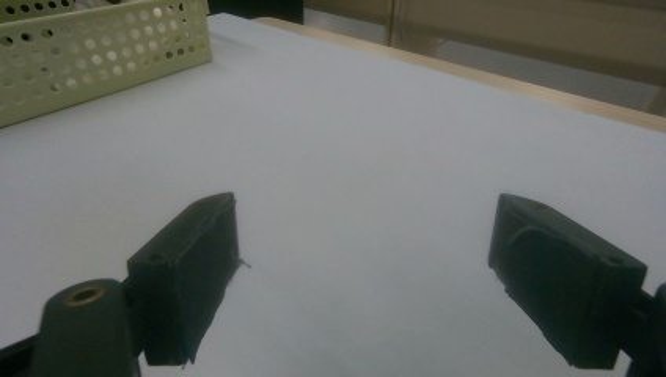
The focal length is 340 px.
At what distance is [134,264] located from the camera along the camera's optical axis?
6.2 cm

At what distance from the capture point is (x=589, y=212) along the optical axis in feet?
0.766

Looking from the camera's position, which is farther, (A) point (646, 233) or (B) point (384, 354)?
(A) point (646, 233)

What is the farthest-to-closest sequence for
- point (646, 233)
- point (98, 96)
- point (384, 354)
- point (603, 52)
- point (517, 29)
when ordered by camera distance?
point (517, 29) > point (603, 52) > point (98, 96) > point (646, 233) > point (384, 354)

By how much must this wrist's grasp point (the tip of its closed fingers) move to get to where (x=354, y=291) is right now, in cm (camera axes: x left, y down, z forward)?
(-0.3, 4.9, 7.3)

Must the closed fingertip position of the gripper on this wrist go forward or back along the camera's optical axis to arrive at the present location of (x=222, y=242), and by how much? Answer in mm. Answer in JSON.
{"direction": "back", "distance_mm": 29}

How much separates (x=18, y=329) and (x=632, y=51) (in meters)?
1.741

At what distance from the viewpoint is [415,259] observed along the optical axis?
202 millimetres

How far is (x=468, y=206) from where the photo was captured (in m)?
0.237

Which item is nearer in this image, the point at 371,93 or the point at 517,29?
the point at 371,93

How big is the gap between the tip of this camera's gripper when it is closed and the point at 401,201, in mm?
133

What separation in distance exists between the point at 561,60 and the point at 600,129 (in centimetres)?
135.3

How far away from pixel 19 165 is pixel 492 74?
0.531 metres

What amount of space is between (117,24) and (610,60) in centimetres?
162.2

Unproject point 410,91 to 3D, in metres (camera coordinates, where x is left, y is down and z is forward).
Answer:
(-0.087, -0.108, 0.380)

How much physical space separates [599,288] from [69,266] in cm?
24.2

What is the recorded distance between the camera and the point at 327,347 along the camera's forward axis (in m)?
0.161

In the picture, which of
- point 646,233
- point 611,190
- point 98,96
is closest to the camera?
point 646,233

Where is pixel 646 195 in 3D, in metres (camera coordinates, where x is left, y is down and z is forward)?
(-0.230, 0.005, 0.249)

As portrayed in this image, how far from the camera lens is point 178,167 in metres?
0.267

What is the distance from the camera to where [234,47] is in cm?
48.5

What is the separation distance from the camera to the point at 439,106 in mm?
354

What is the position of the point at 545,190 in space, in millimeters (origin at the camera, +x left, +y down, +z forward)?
(-158, 2, 252)

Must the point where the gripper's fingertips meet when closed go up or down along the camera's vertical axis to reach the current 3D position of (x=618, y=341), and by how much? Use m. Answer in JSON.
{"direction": "down", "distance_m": 0.024}

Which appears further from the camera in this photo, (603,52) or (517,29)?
(517,29)

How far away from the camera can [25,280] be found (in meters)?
0.187

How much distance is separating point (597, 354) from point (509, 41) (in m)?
1.705
